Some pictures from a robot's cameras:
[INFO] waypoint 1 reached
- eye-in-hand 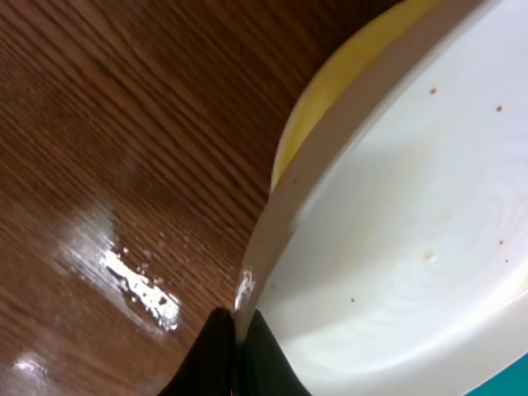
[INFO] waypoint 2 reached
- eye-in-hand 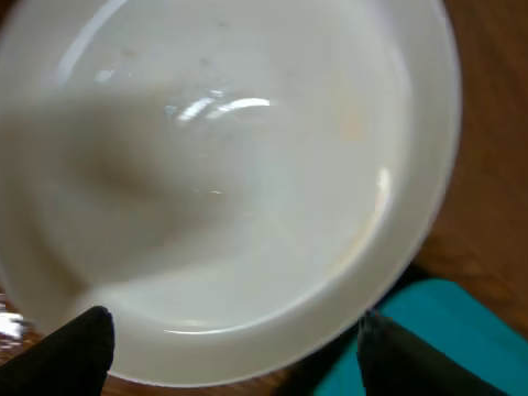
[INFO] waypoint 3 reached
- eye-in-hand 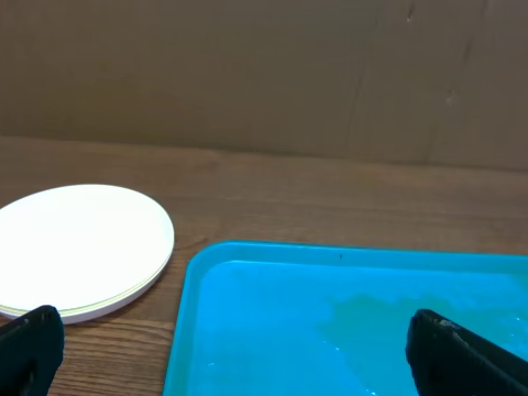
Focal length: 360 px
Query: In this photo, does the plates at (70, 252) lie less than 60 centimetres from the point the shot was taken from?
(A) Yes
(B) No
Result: (A) Yes
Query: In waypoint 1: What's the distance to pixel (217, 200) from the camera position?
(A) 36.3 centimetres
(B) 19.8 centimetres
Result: (B) 19.8 centimetres
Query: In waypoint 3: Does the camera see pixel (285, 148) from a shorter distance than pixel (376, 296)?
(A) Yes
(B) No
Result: (B) No
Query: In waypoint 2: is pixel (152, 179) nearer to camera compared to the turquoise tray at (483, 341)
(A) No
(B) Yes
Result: (B) Yes
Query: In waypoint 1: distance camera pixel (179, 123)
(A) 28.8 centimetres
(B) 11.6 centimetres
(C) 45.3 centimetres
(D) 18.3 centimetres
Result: (D) 18.3 centimetres
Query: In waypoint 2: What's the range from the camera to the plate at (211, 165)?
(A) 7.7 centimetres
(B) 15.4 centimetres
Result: (B) 15.4 centimetres
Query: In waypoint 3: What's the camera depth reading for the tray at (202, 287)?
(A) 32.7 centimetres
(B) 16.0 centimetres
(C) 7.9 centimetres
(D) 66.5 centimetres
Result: (A) 32.7 centimetres
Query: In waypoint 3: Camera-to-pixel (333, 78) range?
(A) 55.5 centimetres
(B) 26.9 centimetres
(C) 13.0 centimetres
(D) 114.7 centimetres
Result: (A) 55.5 centimetres
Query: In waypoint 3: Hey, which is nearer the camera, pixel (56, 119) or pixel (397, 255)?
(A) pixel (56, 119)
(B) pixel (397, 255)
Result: (B) pixel (397, 255)
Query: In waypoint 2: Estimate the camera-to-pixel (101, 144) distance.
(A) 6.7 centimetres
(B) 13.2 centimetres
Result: (B) 13.2 centimetres
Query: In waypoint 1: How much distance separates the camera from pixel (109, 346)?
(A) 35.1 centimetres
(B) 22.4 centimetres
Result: (B) 22.4 centimetres
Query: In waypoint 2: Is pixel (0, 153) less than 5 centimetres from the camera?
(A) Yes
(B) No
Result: (B) No
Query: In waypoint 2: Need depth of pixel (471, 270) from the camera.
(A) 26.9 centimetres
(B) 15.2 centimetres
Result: (A) 26.9 centimetres
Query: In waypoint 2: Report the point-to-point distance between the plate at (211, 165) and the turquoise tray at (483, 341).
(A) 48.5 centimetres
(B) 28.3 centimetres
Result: (B) 28.3 centimetres
